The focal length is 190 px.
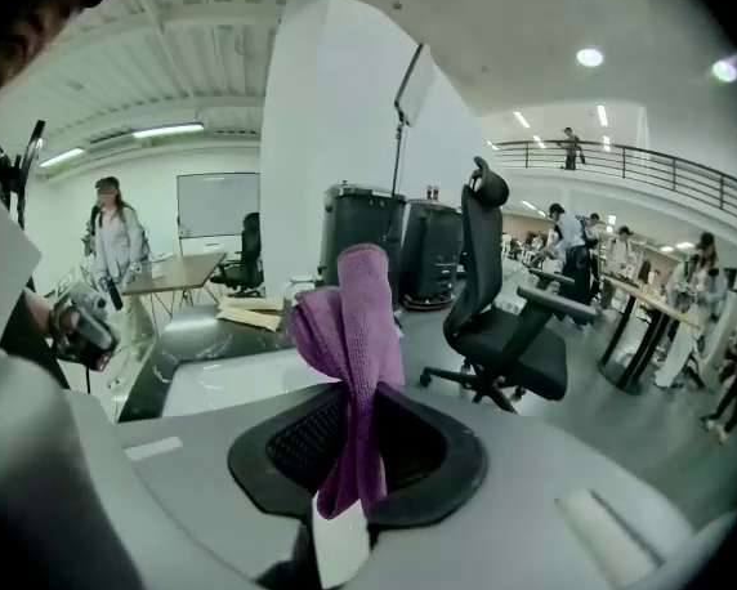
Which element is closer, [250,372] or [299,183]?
[250,372]

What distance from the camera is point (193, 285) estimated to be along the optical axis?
0.96 m

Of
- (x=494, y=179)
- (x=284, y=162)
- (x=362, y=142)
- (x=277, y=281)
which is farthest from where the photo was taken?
(x=362, y=142)

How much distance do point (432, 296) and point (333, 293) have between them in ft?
6.29

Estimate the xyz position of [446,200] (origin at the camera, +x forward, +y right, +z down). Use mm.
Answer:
(2117, 944, -1131)

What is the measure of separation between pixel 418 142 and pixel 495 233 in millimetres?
1575

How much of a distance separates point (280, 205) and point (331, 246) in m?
0.49

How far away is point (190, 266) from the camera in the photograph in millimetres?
1274

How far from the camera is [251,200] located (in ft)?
7.96

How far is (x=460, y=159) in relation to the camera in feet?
6.99

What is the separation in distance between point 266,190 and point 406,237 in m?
1.31

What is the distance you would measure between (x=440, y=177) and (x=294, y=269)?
6.513ft

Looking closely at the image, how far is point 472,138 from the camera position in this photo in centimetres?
223.3

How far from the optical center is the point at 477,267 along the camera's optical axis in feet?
2.17

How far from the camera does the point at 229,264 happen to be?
6.512 feet

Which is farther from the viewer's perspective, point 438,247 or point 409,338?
point 438,247

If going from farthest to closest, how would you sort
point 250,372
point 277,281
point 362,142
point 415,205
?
point 415,205 → point 362,142 → point 277,281 → point 250,372

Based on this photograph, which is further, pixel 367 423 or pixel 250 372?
pixel 250 372

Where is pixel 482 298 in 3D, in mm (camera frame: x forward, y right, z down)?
(697, 440, 15)

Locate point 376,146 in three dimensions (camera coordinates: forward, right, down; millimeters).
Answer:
(1295, 73, -1162)

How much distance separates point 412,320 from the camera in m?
1.73

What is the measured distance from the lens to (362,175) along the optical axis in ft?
4.23

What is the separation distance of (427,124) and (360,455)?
2.64 metres
